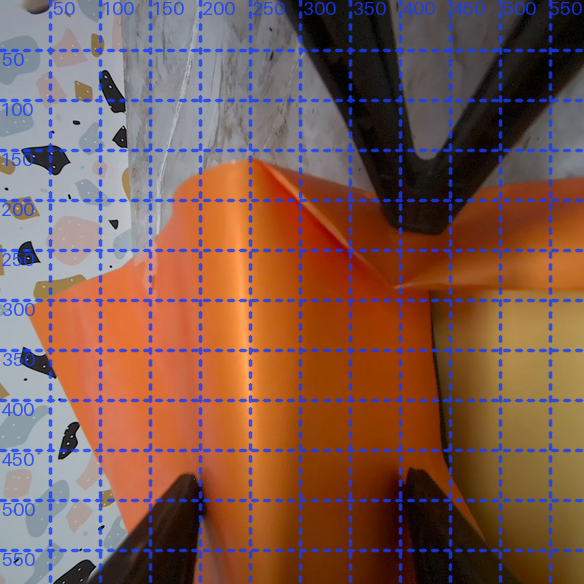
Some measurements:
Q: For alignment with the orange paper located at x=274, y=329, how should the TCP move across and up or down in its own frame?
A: left 0.007 m, then up 0.054 m
